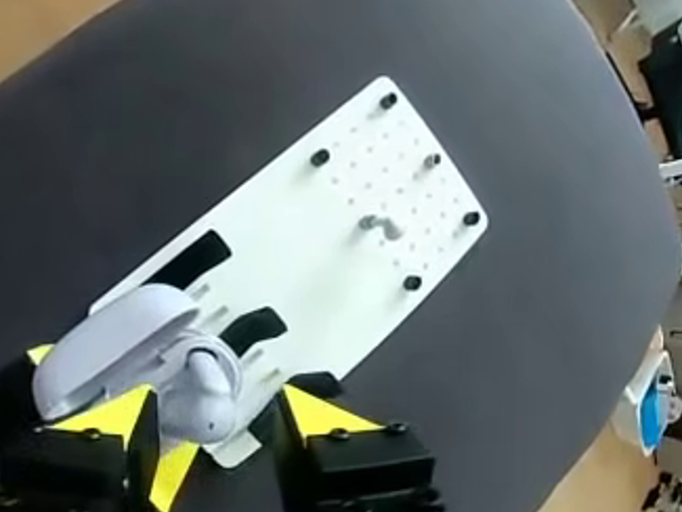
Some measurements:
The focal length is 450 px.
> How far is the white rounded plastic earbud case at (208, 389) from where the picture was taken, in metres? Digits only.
0.112
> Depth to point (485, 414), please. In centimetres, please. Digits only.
39.4
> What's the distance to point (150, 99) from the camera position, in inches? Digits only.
11.2
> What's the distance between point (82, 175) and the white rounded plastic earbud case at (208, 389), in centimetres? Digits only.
22.9
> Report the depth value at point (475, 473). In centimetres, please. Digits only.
39.4
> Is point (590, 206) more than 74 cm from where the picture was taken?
No
